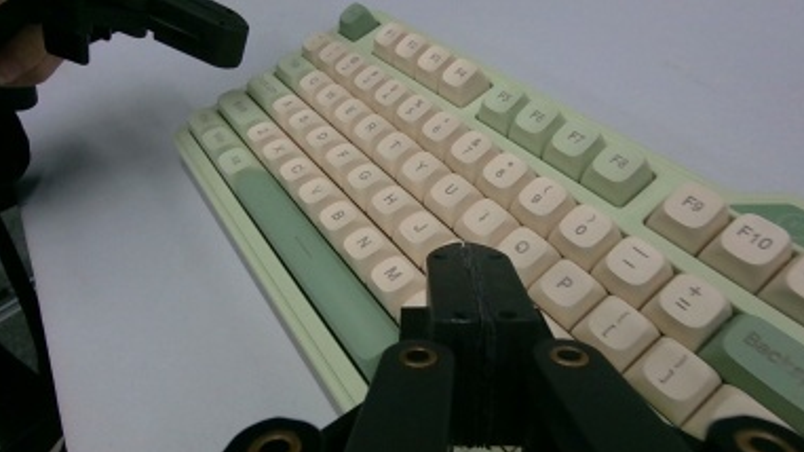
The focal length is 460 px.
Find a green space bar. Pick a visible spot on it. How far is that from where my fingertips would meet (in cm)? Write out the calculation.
Where the fingertips would meet: at (459, 277), depth: about 11.2 cm
Green space bar: at (364, 328), depth: about 14.9 cm
Ahead = object depth - fingertip depth = 14.9 - 11.2 = 3.7 cm
Right of the fingertips: about -2.8 cm
Down from the fingertips: about 1.9 cm
Total distance = sqrt(ahead^2 + right^2 + down^2) = sqrt(3.7^2 + (-2.8)^2 + 1.9^2) = 5.0 cm
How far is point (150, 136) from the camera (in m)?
0.29
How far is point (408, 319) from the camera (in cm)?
8.9
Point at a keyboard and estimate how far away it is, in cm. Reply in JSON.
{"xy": [383, 153], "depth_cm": 19.5}
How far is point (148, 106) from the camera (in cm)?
31.8
